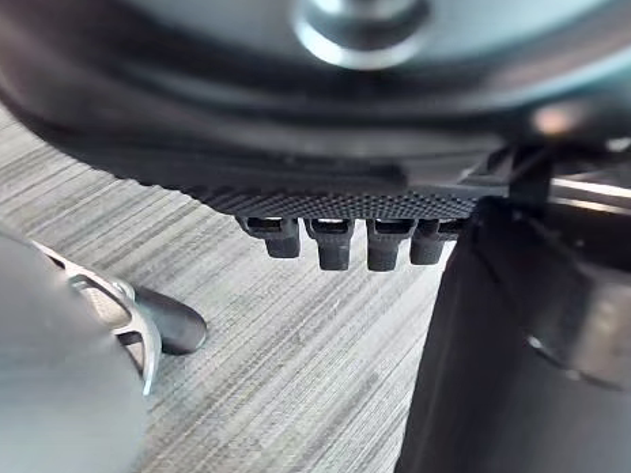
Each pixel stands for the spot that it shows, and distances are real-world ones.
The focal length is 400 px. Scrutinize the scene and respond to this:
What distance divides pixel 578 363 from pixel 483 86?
0.030m

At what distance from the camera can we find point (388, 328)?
0.648 meters

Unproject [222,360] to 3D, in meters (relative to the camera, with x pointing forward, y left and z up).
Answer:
(0.571, 0.129, -0.175)

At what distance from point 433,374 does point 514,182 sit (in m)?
0.028

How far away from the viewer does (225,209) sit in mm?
95

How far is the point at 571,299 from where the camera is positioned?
0.126 ft

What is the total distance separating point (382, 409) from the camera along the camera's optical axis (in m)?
0.607

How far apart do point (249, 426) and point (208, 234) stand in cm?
27.9

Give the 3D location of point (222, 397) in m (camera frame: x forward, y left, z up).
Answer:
(0.557, 0.128, -0.222)

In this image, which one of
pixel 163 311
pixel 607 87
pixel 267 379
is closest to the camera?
pixel 607 87

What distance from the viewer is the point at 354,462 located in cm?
57.4

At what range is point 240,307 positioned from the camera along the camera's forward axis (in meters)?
0.597

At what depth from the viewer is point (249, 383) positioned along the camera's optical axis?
57.0cm

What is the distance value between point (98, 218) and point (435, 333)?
2.009ft

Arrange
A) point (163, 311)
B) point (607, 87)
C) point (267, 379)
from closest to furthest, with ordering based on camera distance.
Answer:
point (607, 87) < point (163, 311) < point (267, 379)

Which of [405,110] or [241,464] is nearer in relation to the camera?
[405,110]

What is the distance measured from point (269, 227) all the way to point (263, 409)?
51.4 cm

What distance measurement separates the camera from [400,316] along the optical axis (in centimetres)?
65.9

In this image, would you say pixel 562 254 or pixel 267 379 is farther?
pixel 267 379

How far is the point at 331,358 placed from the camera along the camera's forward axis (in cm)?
61.0

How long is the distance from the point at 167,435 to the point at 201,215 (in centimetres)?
30.3

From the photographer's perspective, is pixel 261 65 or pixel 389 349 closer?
pixel 261 65

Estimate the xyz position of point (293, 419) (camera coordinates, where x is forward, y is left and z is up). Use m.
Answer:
(0.571, 0.033, -0.265)
